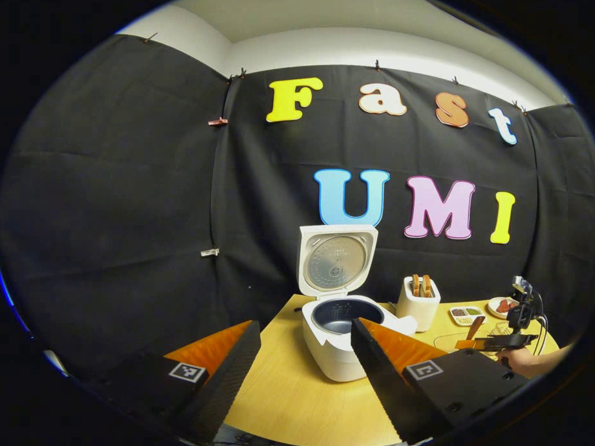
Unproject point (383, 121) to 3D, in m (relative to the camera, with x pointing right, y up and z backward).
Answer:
(0.393, 0.534, -0.785)

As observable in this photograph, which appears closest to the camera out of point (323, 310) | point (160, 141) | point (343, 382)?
point (343, 382)

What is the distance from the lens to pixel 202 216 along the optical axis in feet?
2.825

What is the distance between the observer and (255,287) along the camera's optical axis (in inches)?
37.62

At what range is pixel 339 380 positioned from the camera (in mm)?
338

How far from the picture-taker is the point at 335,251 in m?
0.557

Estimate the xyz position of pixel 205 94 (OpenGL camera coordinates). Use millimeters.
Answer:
(-470, 755, -792)

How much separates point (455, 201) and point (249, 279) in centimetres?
105.3

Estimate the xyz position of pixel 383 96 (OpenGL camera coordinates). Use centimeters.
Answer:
(41.2, 70.3, -76.8)

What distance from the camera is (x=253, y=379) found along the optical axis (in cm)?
36.3

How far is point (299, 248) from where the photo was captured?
1.761 ft

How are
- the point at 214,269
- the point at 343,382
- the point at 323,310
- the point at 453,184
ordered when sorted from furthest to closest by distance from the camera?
the point at 214,269, the point at 453,184, the point at 323,310, the point at 343,382

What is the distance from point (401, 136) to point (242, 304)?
1.191 meters

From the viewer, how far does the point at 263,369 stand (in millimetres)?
408

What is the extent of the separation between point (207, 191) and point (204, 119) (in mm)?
409

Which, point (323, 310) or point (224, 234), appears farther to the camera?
point (224, 234)

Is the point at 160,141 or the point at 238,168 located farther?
the point at 238,168

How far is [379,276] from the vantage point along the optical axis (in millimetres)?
832

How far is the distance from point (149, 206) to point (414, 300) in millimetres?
963

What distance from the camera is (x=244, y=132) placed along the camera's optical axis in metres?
0.920

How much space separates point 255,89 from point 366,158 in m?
0.749

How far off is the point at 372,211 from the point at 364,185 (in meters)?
0.126
